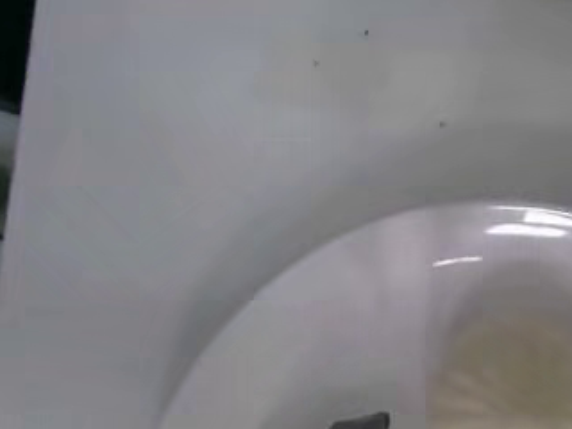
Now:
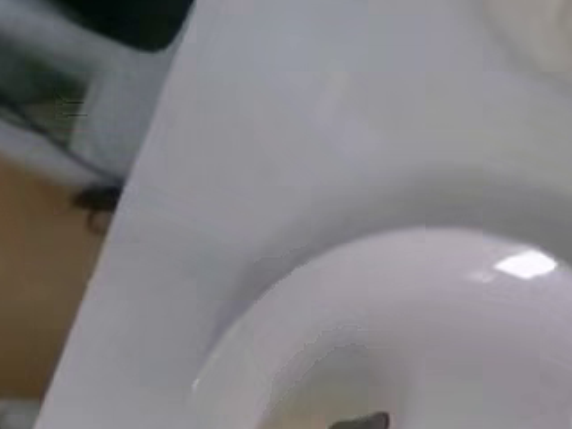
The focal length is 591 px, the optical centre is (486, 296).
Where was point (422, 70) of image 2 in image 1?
[347, 12]
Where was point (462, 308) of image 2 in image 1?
[474, 307]
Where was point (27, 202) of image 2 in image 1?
hidden
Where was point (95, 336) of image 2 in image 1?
out of view
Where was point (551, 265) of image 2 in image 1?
out of view
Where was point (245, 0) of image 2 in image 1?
out of view
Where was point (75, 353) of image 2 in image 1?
out of view
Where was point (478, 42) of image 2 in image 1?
out of view
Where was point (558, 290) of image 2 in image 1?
out of view
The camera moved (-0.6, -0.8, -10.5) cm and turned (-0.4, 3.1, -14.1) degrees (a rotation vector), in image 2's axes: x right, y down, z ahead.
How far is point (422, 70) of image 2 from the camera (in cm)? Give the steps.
Same point in image 1: (347, 12)
Lens distortion: small
Corrected for the turn = (347, 12) rotated by (0.4, -3.1, 14.1) degrees = (388, -26)
Parallax in y = -26 - 70 = -96 px
Pixels from centre = -26 - 296 = -322 px
Depth = (focal length · move down - pixels from centre · move ahead) / parallax = (591 · (-0.8) - (-322) · (-10.5)) / (-96) = (-472.8 - 3381) / (-96) = -3853.8 / (-96) = 40.1 cm
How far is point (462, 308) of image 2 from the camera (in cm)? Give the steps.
Same point in image 1: (474, 307)
Lens distortion: small
Corrected for the turn = (474, 307) rotated by (0.4, -3.1, 14.1) degrees = (440, 296)
Parallax in x = 440 - 462 = -22 px
Pixels from centre = 440 - 486 = -46 px
Depth = (focal length · move right - pixels from centre · move ahead) / parallax = (591 · (-0.6) - (-46) · (-10.5)) / (-22) = (-354.6 - 483) / (-22) = -837.6 / (-22) = 38.1 cm
